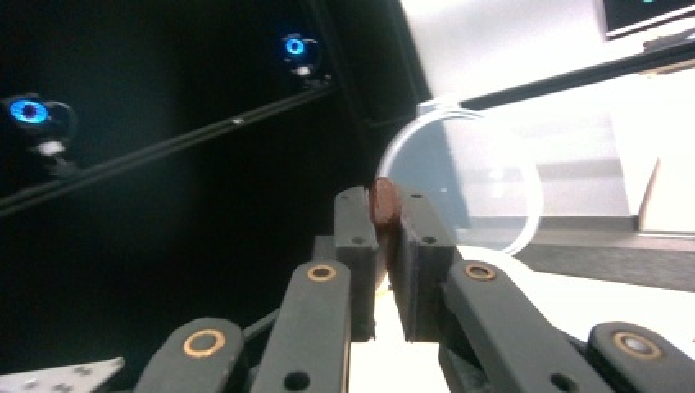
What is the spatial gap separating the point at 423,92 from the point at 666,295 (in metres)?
1.585

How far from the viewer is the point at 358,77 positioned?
1564 millimetres

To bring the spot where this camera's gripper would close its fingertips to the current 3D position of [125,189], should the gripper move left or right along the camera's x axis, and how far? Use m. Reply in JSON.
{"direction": "left", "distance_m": 0.663}

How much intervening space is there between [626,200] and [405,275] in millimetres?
1951

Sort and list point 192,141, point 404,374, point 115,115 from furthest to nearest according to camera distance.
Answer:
point 192,141 > point 115,115 > point 404,374

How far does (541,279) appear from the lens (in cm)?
50.7

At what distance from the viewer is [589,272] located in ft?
4.698

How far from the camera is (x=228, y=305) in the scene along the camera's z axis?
126.0 cm

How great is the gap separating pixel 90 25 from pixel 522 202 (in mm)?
1222

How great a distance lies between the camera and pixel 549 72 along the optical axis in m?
1.497

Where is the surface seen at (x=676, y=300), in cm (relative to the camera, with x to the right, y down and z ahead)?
(37.1, 11.8, 39.9)

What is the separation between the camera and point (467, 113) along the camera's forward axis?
11.51 inches

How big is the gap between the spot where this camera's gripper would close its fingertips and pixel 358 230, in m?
0.027

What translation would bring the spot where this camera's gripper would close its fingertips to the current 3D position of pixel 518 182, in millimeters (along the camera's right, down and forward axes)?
(117, -16, 147)

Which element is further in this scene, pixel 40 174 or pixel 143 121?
pixel 143 121

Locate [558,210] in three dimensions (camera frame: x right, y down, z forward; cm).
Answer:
(106.5, 7.3, 178.7)

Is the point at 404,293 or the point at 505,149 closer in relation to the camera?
the point at 404,293

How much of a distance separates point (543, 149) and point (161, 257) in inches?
66.14

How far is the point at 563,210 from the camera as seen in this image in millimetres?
1773

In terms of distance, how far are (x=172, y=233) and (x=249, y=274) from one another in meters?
0.314

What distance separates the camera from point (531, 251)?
5.604 feet

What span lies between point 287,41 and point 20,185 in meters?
0.967

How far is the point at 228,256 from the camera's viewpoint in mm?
1255

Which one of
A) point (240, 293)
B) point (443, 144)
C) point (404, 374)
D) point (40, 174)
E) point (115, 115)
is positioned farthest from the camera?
point (240, 293)

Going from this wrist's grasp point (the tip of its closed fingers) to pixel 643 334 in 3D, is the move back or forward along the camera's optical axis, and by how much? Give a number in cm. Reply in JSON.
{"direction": "back", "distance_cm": 5.6}

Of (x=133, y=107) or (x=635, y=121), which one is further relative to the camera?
(x=635, y=121)

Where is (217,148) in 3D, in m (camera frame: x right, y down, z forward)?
(-0.443, -0.163, 1.217)
